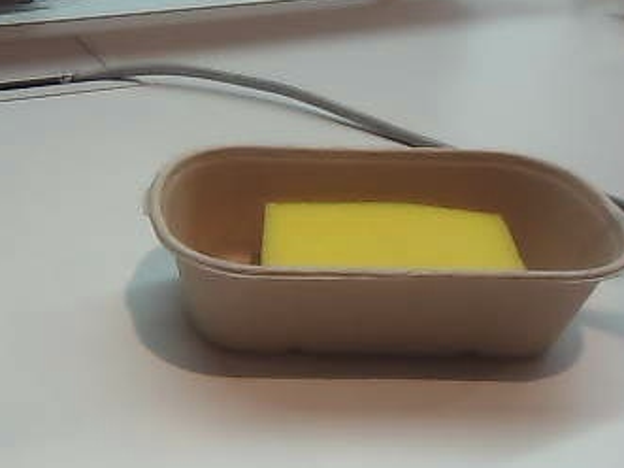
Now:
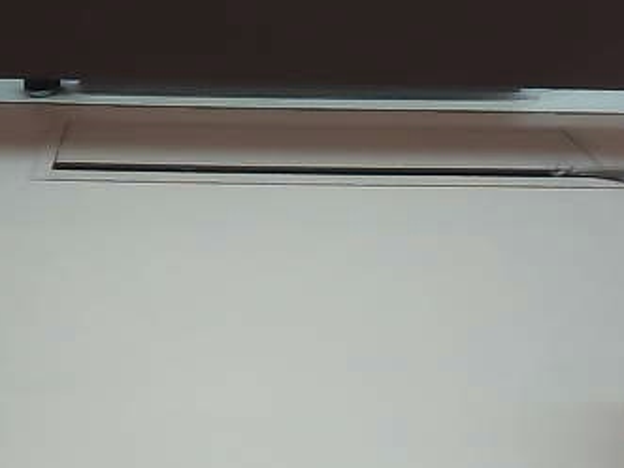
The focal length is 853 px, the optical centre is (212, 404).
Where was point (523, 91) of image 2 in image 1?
[35, 1]
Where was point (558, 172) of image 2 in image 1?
[65, 79]
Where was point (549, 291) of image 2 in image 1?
[52, 198]
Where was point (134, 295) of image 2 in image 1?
out of view
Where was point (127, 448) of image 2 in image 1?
out of view
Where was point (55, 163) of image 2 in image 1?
out of view
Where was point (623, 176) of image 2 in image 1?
[127, 75]
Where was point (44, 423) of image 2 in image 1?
out of view
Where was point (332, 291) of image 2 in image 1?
out of view
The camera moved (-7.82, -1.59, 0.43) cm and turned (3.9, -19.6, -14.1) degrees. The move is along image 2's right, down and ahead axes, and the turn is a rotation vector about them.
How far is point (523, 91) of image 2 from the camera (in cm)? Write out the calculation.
In image 1: (35, 1)
Lens distortion: small
Without the rotation = (35, 1) rotated by (-3.9, 19.6, 14.1) degrees = (423, 73)
Disparity in x = 423 - 523 = -100 px
Pixels from centre = 423 - 212 = 211 px
Depth = (focal length × move right - pixels from centre × move ahead) / disparity = (853 × (-7.82) - 211 × 0.43) / (-100) = (-6670.46 - 90.73) / (-100) = -6761.19 / (-100) = 67.6 cm
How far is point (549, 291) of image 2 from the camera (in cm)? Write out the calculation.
In image 1: (52, 198)
Lens distortion: small
Without the rotation = (52, 198) rotated by (-3.9, 19.6, 14.1) degrees = (392, 261)
Disparity in x = 392 - 549 = -157 px
Pixels from centre = 392 - 212 = 180 px
Depth = (focal length × move right - pixels from centre × move ahead) / disparity = (853 × (-7.82) - 180 × 0.43) / (-157) = (-6670.46 - 77.4) / (-157) = -6747.86 / (-157) = 43.0 cm
